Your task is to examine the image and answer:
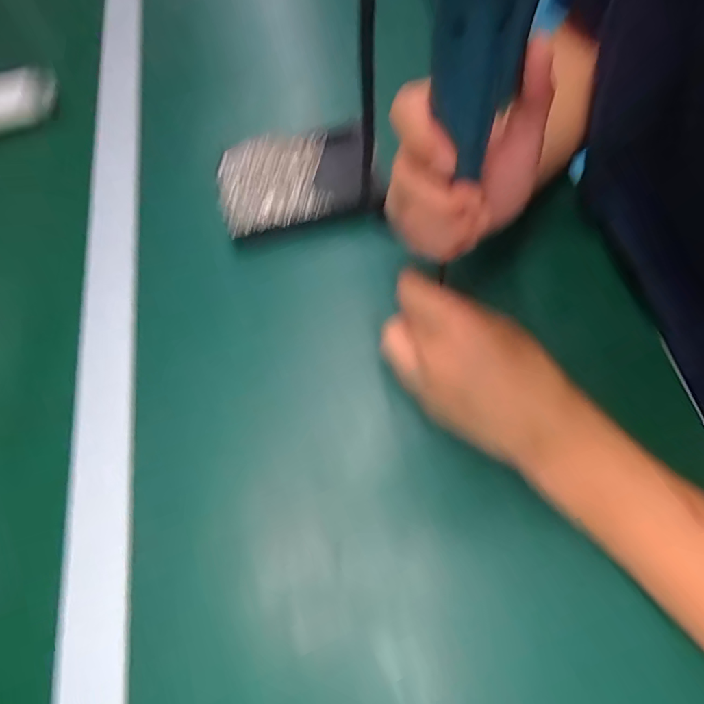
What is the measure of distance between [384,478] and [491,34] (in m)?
0.457

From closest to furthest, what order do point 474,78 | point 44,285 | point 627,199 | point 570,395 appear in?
point 474,78 → point 570,395 → point 627,199 → point 44,285

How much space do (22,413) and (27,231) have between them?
0.387m

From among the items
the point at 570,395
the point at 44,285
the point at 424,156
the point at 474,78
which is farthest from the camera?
the point at 44,285

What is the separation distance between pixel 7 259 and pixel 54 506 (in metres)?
0.536

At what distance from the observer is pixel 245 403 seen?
504 mm

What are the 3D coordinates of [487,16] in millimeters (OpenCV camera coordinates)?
(56, -137, 179)

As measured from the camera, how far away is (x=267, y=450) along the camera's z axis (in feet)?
1.714

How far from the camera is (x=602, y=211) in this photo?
33.0cm

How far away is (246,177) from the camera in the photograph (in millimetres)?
372

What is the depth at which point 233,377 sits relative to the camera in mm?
488

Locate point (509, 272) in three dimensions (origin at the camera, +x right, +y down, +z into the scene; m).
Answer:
(0.125, -0.063, 0.348)

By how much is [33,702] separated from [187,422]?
2.810ft

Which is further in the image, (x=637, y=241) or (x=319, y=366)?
(x=319, y=366)

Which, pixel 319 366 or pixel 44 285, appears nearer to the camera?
pixel 319 366

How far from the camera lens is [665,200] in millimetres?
316

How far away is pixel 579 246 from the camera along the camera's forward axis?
1.109 ft

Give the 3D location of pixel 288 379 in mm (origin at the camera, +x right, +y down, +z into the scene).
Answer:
(-74, 32, 510)

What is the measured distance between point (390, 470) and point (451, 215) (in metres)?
0.367

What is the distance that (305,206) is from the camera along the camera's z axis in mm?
374

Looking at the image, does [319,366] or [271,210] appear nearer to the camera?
[271,210]

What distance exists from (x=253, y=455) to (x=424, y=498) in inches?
8.37

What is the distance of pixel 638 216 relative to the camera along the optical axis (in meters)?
0.325
